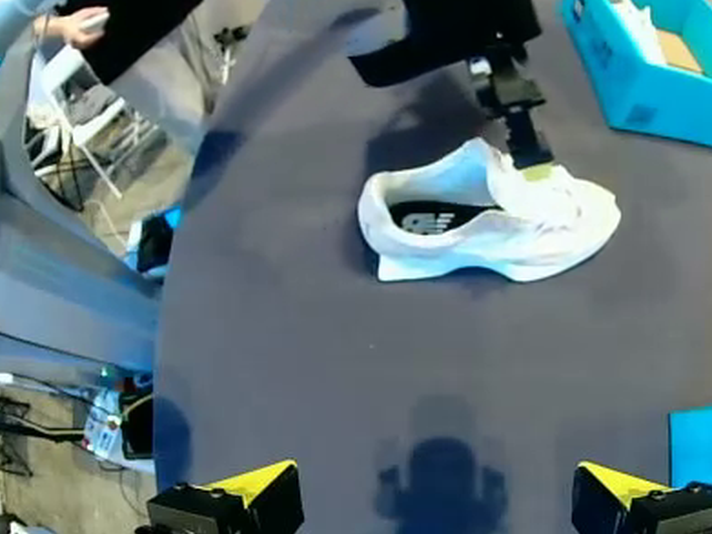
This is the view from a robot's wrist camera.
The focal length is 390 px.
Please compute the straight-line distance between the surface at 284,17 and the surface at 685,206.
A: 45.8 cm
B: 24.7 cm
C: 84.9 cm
C

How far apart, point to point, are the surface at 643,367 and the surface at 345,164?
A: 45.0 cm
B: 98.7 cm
A

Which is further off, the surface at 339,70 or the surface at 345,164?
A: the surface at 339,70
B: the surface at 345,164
A

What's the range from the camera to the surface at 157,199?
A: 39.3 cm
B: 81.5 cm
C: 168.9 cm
C

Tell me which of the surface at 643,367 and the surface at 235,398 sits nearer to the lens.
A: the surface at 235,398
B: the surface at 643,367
B

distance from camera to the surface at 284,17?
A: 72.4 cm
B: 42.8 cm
A

